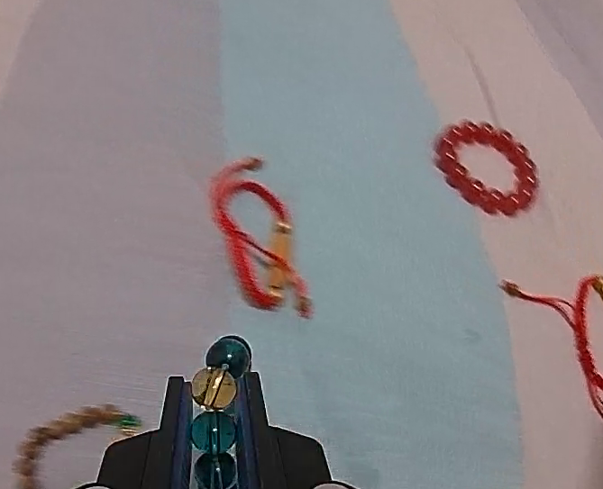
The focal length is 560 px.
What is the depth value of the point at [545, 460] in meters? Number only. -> 0.25
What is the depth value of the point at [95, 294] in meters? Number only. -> 0.26
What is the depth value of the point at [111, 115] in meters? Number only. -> 0.32
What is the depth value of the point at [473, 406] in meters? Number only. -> 0.26
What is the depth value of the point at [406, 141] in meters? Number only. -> 0.35
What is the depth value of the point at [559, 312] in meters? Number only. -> 0.30
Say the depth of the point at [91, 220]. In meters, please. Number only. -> 0.28
